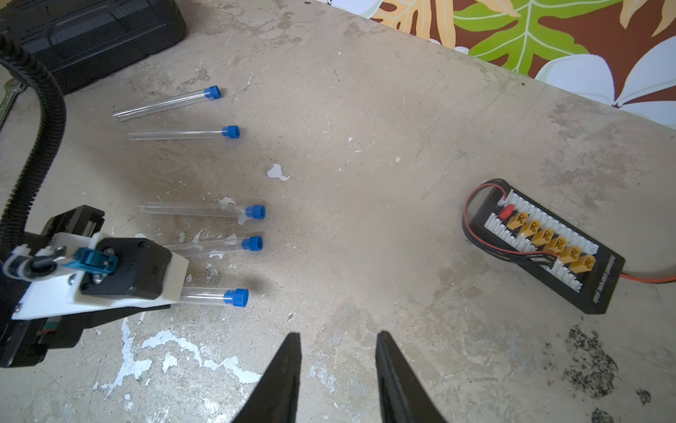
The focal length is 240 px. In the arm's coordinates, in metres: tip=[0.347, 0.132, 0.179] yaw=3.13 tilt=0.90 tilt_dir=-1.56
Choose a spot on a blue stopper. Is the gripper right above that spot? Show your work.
Blue stopper: at (254, 212)
Where the gripper would land: (341, 335)
Offset right in the picture ≈ -0.103 m
Offset up in the picture ≈ 0.123 m
Picture right, in the arm's axes = (cos(yaw), sin(yaw)) = (cos(3.13), sin(3.13)) = (-1.000, 0.012)
Picture up, in the arm's axes = (-sin(yaw), cos(yaw)) = (-0.012, -1.000)
Move = offset right × picture right + offset up × picture up = -0.103 × (-1.000, 0.012) + 0.123 × (-0.012, -1.000) = (0.102, -0.124) m
Goal = tip + move = (0.347, 0.132) + (0.102, -0.124) = (0.449, 0.008) m
Length of the move = √(0.102² + (-0.124)²) = 0.161 m
Lined up (within 0.02 m)? 0.161 ≥ 0.02, so no
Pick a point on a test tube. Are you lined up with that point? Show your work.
Test tube: at (205, 94)
Where the gripper would land: (341, 335)
Offset right in the picture ≈ -0.207 m
Offset up in the picture ≈ 0.305 m
Picture right, in the arm's axes = (cos(yaw), sin(yaw)) = (cos(3.13), sin(3.13)) = (-1.000, 0.012)
Picture up, in the arm's axes = (-sin(yaw), cos(yaw)) = (-0.012, -1.000)
Move = offset right × picture right + offset up × picture up = -0.207 × (-1.000, 0.012) + 0.305 × (-0.012, -1.000) = (0.203, -0.307) m
Goal = tip + move = (0.347, 0.132) + (0.203, -0.307) = (0.550, -0.175) m
Length of the move = √(0.203² + (-0.307)²) = 0.368 m
Lined up (within 0.02 m)? 0.368 ≥ 0.02, so no
